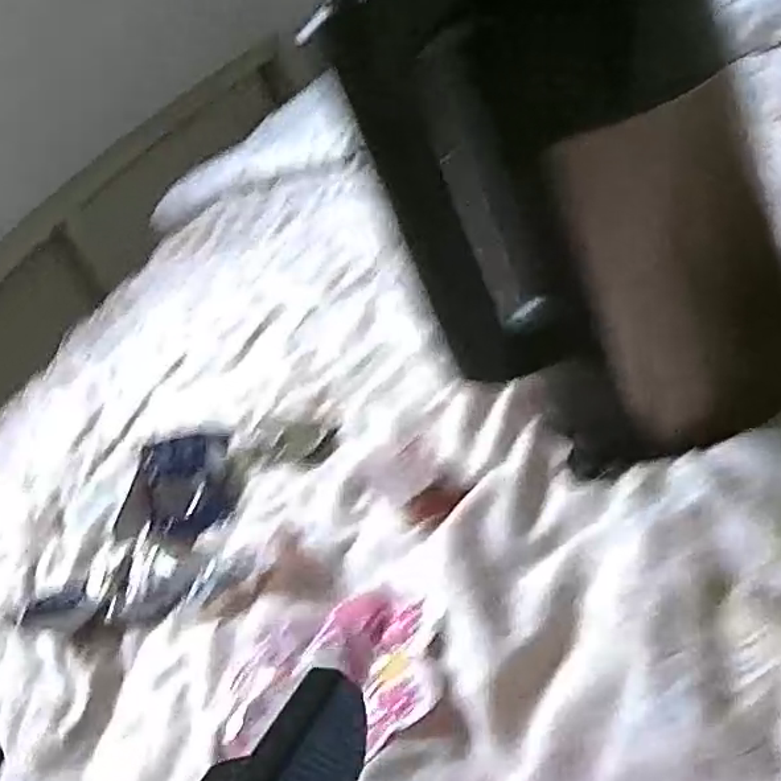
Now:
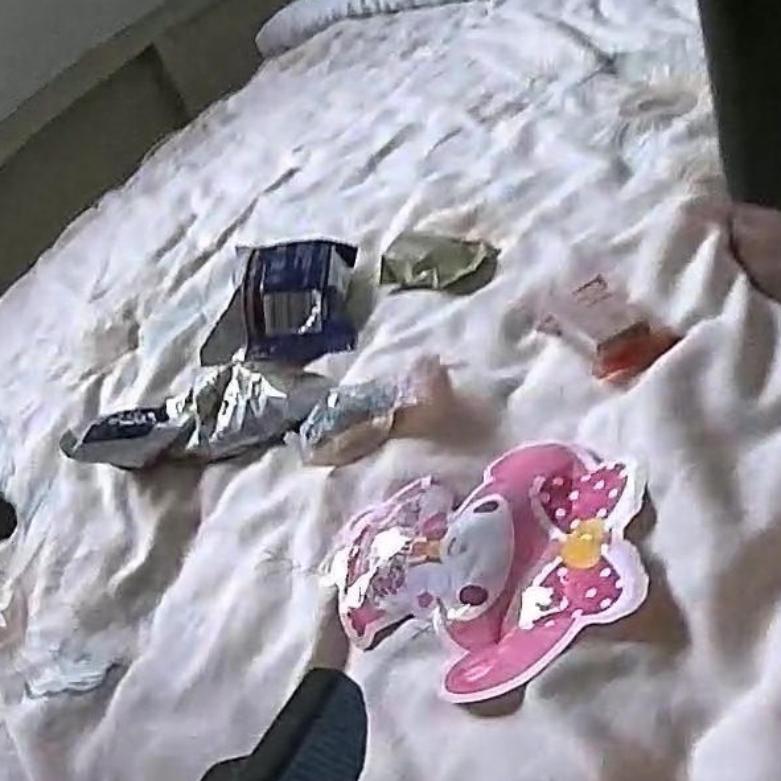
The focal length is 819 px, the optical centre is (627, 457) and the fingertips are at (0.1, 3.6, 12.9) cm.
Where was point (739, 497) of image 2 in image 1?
[508, 616]
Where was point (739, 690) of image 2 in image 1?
[512, 768]
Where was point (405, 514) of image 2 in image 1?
[269, 656]
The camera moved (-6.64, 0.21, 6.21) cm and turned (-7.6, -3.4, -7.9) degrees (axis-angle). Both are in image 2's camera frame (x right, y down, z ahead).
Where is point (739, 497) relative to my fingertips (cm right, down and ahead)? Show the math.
Match in image 1: (508, 616)
Lens distortion: small
With the camera's turn undone = (508, 616) rotated by (7.6, 3.4, 7.9) degrees = (546, 491)
Parallax in x = 546 - 739 = -193 px
Pixels from centre = 546 - 627 = -81 px
Depth = (focal length * move right - pixels from centre * move ahead) / parallax = (819 * (-6.64) - (-81) * 6.21) / (-193) = (-5438.16 - (-503.01)) / (-193) = -4935.15 / (-193) = 25.6 cm
Right of the camera = (x - centre x) * depth / focal length = (739 - 627) * 25.6 / 819 = 3.5 cm
Down from the camera = (y - centre y) * depth / focal length = (497 - 457) * 25.6 / 819 = 1.3 cm
Offset = (right, down, depth) - fingertips = (3.5, 1.3, 25.6) - (0.1, 3.6, 12.9) = (3.4, -2.3, 12.7) cm
Would closing now pinch that exact spot? no
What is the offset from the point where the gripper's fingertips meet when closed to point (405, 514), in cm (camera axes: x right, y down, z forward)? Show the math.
Match in image 1: (269, 656)
Lens distortion: too large to triangulate
Depth: about 27.7 cm
Right of the camera: about -7.7 cm
Down from the camera: about 2.0 cm
Offset = (right, down, depth) - fingertips = (-7.7, 2.0, 27.7) - (0.1, 3.6, 12.9) = (-7.8, -1.6, 14.8) cm
Would closing now pinch that exact spot? no
